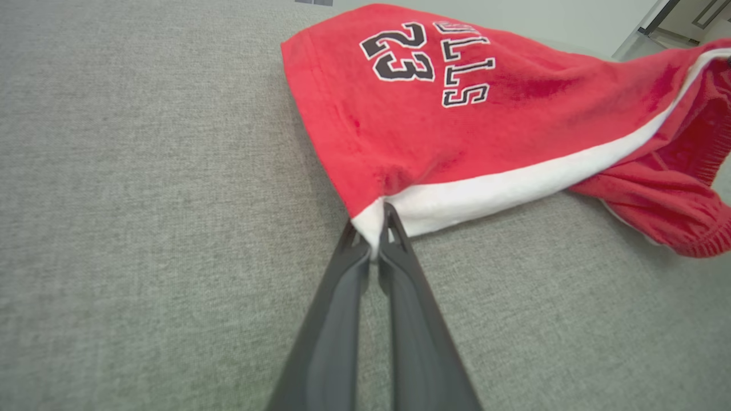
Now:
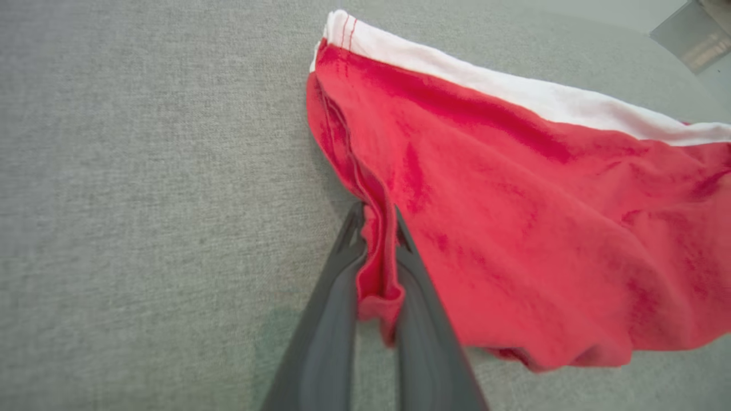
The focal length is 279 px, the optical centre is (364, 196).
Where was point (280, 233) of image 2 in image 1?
[175, 119]
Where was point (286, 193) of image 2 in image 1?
[189, 97]
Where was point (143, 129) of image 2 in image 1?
[84, 60]
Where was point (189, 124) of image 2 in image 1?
[122, 58]
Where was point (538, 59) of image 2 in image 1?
hidden
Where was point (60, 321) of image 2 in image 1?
out of view
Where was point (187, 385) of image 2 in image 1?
[55, 209]
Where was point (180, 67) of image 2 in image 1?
[127, 30]
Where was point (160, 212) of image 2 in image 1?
[78, 102]
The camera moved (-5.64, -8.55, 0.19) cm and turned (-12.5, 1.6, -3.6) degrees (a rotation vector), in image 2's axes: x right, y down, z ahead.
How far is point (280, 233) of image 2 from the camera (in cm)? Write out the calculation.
Match in image 1: (175, 119)
Lens distortion: small
Without the rotation = (175, 119) rotated by (12.5, -1.6, 3.6) degrees = (152, 32)
Disparity in y = 32 - 233 = -201 px
Pixels from centre = 32 - 196 = -164 px
Depth = (focal length * move down - pixels from centre * move ahead) / disparity = (279 * (-8.55) - (-164) * 0.19) / (-201) = (-2385.45 - (-31.16)) / (-201) = -2354.29 / (-201) = 11.7 cm
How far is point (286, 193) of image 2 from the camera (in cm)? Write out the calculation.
Match in image 1: (189, 97)
Lens distortion: small
Without the rotation = (189, 97) rotated by (12.5, -1.6, 3.6) degrees = (166, 5)
Disparity in y = 5 - 193 = -188 px
Pixels from centre = 5 - 196 = -191 px
Depth = (focal length * move down - pixels from centre * move ahead) / disparity = (279 * (-8.55) - (-191) * 0.19) / (-188) = (-2385.45 - (-36.29)) / (-188) = -2349.16 / (-188) = 12.5 cm
